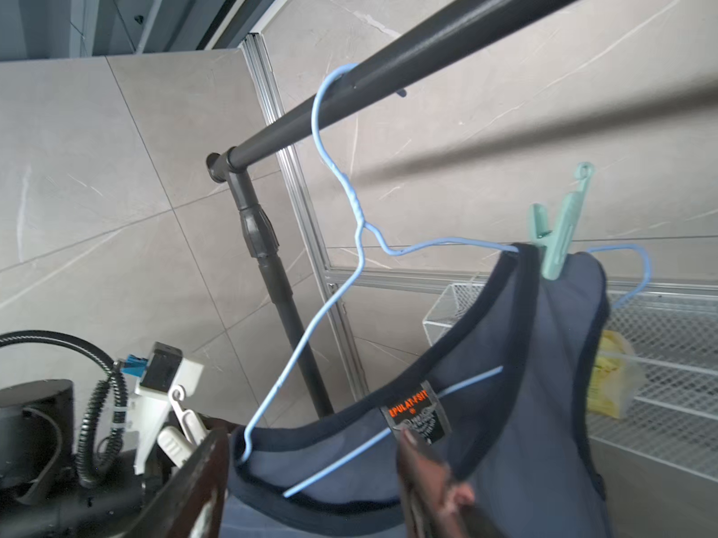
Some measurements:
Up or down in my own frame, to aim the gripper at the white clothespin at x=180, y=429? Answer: down
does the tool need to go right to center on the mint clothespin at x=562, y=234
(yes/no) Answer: yes
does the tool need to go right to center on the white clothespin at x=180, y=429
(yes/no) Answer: no
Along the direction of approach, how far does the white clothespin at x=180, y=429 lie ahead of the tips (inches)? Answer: 4.0 in
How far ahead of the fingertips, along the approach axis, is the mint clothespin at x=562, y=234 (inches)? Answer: 5.5 in
